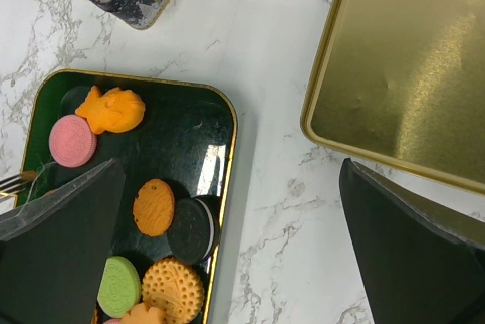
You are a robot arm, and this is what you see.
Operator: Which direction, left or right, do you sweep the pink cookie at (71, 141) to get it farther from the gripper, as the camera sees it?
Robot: left
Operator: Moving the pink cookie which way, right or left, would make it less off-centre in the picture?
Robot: right
